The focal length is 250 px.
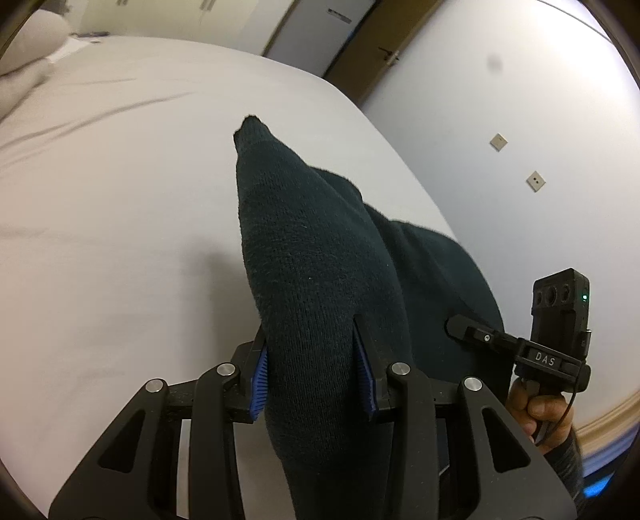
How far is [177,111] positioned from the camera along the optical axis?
34.5 centimetres

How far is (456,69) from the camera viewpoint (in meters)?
1.291

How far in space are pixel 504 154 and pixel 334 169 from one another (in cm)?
140.6

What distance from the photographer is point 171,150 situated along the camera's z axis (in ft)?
0.926

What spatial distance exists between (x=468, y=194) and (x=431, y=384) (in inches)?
66.23

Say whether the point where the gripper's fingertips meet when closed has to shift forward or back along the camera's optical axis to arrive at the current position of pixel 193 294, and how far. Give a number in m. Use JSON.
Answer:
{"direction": "forward", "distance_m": 0.065}

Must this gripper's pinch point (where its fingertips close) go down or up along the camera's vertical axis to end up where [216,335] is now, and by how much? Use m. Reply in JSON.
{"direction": "down", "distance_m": 0.029}

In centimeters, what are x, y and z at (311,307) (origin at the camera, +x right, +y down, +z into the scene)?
(-0.2, 2.0, 9.9)

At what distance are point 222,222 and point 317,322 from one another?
0.200 meters

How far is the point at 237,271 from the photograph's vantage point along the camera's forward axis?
23.1 cm

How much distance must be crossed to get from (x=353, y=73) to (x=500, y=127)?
1.774m

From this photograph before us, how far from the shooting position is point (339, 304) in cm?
10.4

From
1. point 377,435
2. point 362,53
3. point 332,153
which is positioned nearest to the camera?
point 377,435

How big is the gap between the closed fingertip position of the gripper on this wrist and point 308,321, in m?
0.035

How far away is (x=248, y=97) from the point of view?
0.514 m

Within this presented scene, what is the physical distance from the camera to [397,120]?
1.841 m

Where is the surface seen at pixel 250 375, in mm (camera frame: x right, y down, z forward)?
(-22, 39, 75)

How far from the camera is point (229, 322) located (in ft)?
0.650

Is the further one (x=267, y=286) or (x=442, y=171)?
(x=442, y=171)

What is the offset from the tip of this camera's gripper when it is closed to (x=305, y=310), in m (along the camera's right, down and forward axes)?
(-0.004, -0.014, -0.032)

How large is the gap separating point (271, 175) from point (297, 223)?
1.20 inches

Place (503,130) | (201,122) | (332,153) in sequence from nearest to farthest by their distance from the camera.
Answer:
1. (201,122)
2. (332,153)
3. (503,130)

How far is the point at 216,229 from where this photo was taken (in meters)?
0.247

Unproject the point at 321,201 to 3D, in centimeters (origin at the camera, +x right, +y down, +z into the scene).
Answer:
(0.3, -2.9, 12.5)

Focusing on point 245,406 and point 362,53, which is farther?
point 362,53

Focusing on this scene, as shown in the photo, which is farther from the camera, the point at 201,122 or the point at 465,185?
the point at 465,185

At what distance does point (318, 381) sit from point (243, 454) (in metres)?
0.120
